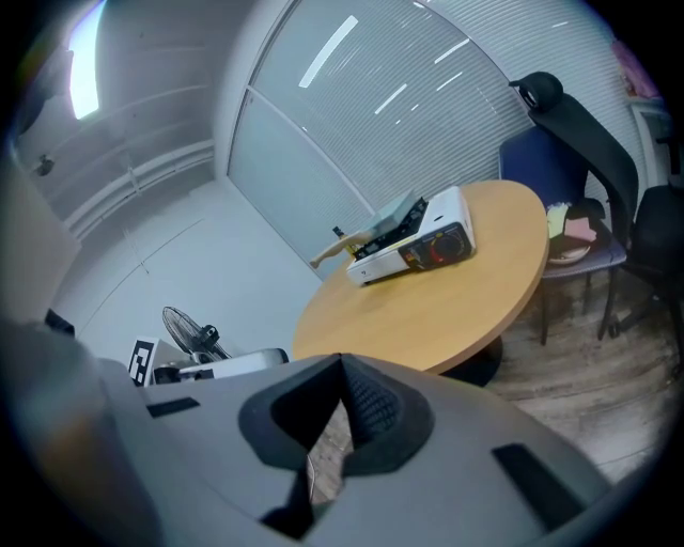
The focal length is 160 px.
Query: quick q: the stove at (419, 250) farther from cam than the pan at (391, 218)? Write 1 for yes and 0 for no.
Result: 0
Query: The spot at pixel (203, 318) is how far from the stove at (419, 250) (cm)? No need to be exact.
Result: 188
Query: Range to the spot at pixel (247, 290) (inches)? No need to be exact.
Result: 61
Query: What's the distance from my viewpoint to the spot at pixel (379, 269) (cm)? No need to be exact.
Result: 40
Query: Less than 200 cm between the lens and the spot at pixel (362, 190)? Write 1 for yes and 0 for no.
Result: 1
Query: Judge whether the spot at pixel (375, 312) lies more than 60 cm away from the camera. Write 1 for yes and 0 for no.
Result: 0
